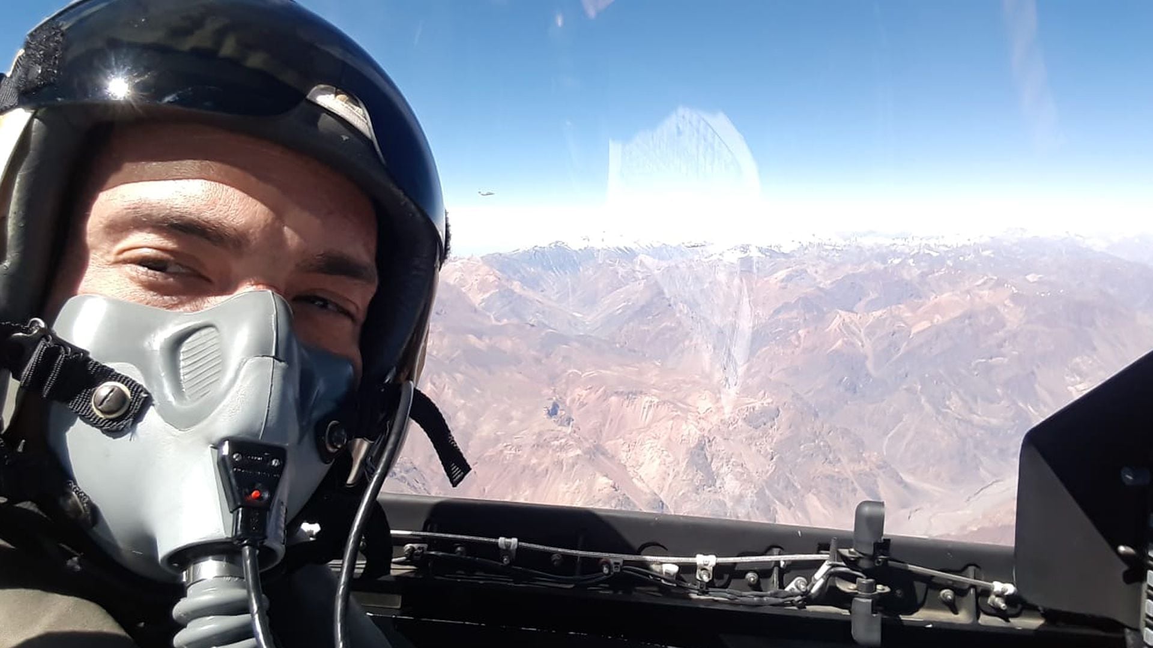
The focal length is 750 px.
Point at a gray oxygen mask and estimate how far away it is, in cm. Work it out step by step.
Pixel: (195, 422)
Endpoints: (98, 542), (289, 307)
Span in the image = √((289 − 98)² + (542 − 307)²) = 303 px
True span ≈ 13.9 cm
Depth = focal length × true span / span in the image = 750 × 13.9 / 303 = 34.4 cm
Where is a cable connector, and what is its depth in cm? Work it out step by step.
Pixel: (250, 486)
Endpoints: (249, 441), (250, 545)
Span in the image = √((250 − 249)² + (545 − 441)²) = 104 px
True span ≈ 4.6 cm
Depth = focal length × true span / span in the image = 750 × 4.6 / 104 = 33.2 cm
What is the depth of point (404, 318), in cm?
49.8
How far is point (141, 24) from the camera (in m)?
0.383
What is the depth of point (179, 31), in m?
0.383
